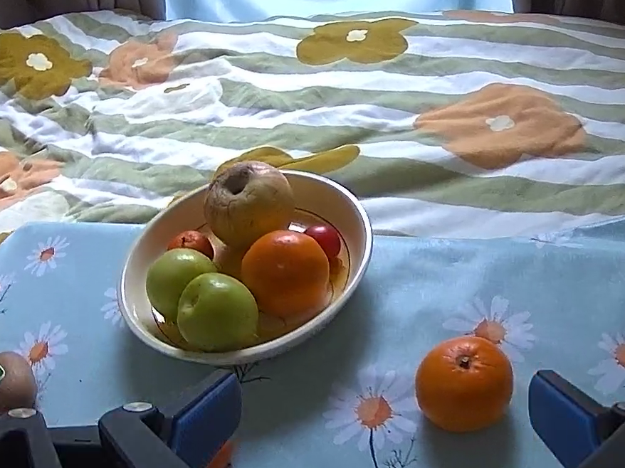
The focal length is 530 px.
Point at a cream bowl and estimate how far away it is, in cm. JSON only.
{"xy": [353, 221], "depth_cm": 41.0}
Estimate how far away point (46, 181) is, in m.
0.91
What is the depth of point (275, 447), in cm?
30.6
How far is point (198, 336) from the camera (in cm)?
31.6
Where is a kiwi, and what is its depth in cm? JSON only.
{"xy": [9, 379], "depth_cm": 31.1}
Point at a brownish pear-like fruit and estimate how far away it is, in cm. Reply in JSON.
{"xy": [248, 203], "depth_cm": 38.0}
